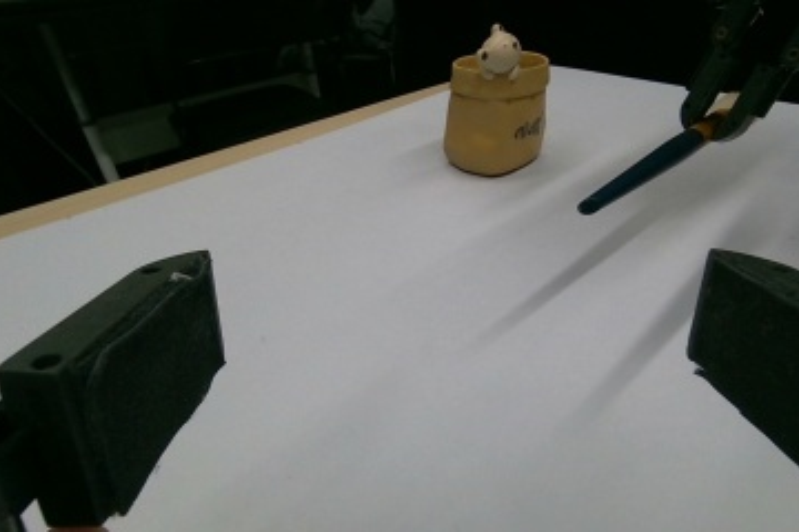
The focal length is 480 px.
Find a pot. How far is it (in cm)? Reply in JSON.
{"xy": [496, 118], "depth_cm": 35.4}
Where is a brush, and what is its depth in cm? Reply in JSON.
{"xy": [646, 167], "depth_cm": 21.8}
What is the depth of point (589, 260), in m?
0.283
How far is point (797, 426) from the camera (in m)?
0.073
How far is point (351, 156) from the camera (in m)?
0.432
